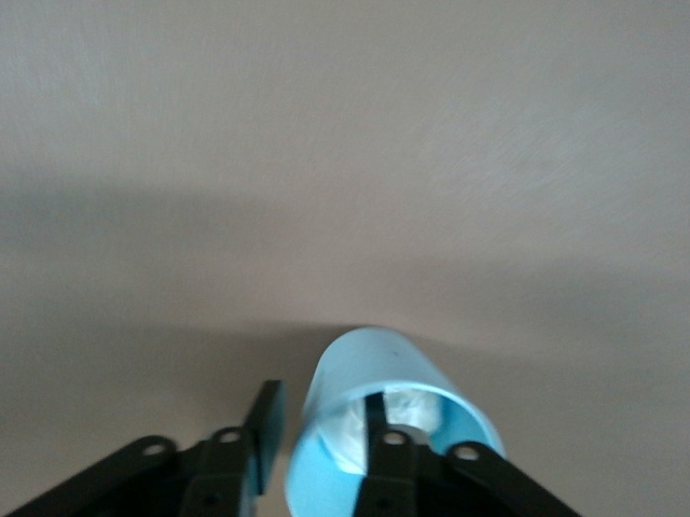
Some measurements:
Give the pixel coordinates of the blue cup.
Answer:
(372, 361)
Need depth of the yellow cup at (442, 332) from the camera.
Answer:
no yellow cup in view
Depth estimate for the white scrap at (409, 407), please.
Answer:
18.1 cm
